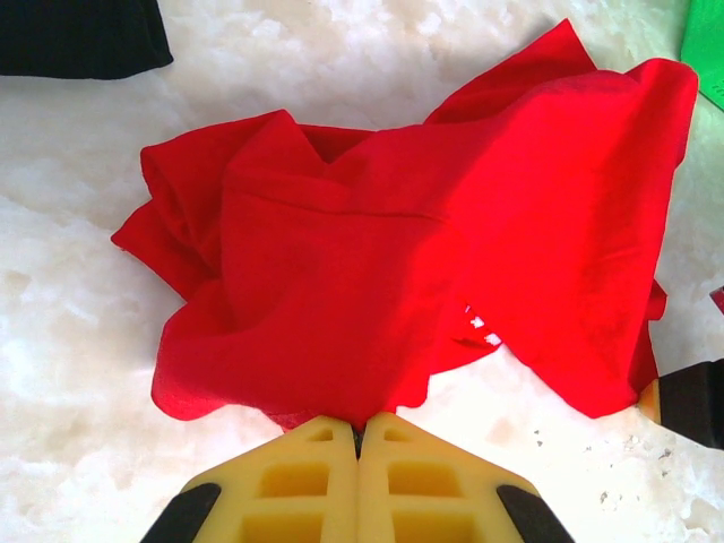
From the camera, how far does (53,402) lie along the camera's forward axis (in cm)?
22.5

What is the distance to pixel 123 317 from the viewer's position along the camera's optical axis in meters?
0.243

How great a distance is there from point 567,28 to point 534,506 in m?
0.437

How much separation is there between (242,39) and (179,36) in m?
0.040

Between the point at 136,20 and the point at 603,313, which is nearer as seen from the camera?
the point at 136,20

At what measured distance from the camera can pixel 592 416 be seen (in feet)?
1.141

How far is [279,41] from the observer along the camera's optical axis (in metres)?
0.302

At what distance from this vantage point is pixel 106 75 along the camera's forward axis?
251 millimetres

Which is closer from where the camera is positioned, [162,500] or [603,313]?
[162,500]

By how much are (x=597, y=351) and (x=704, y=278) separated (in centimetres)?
20.5

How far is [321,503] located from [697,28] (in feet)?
2.060

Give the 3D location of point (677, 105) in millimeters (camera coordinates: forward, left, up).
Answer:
(305, -223, 117)

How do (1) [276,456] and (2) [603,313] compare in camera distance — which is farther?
(2) [603,313]

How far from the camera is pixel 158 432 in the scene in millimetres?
241

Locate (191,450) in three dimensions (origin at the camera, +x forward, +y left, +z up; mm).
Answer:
(245, 90, -97)

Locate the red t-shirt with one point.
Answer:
(453, 249)

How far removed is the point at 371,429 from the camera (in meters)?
0.083

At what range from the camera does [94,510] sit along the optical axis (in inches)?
8.85
